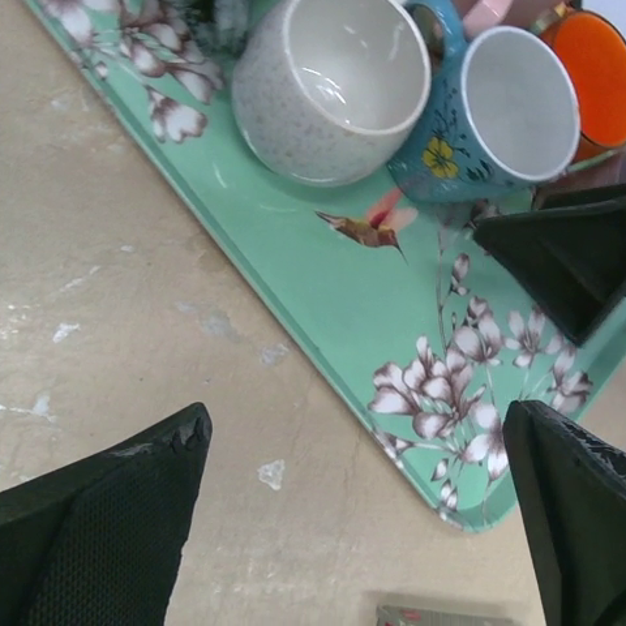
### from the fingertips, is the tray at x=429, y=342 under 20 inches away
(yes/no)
yes

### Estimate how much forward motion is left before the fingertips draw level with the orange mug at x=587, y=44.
11.8 inches

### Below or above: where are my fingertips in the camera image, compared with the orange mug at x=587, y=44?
below

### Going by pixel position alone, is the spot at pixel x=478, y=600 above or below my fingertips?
below

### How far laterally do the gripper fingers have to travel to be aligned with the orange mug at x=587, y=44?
right: 5.2 inches

